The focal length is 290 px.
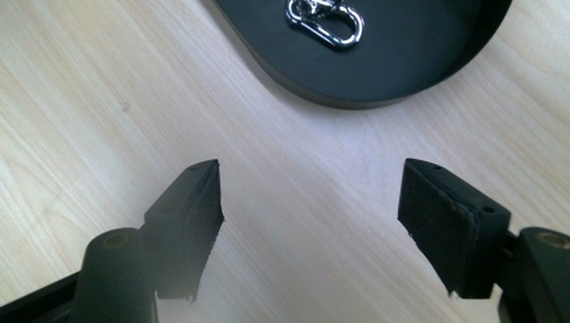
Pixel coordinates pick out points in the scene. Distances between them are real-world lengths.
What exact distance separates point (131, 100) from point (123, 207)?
68 mm

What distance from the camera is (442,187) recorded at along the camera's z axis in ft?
0.259

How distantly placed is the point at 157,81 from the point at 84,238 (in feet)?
0.359

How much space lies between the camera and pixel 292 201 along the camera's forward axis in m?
0.180

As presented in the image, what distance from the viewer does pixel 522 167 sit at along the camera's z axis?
17.7cm

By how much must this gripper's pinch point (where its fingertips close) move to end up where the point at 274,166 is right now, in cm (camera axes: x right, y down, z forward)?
(-1.5, -0.3, 6.8)

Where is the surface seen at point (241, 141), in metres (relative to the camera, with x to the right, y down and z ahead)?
(-0.027, -0.012, 0.180)

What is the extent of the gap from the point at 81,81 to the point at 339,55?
0.533ft

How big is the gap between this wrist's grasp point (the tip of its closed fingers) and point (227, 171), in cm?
8.1

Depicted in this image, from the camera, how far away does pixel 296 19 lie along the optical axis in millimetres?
178

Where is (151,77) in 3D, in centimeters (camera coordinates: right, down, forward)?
(-8.3, -5.2, 18.2)

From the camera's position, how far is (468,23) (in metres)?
0.176

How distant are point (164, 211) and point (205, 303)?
0.451ft

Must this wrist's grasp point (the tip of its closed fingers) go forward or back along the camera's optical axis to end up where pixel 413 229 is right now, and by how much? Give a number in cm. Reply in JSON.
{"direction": "back", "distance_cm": 1.9}

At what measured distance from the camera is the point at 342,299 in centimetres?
18.0

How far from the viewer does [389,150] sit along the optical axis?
0.585 ft

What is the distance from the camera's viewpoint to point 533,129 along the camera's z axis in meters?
0.177

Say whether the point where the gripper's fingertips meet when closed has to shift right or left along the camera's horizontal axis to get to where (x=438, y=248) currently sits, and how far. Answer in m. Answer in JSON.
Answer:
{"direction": "right", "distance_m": 0.034}

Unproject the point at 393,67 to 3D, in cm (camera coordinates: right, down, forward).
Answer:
(6.6, -5.7, 17.8)

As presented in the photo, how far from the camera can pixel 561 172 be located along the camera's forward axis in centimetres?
17.6

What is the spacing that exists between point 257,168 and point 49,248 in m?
0.141

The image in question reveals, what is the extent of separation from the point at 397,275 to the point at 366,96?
111 mm
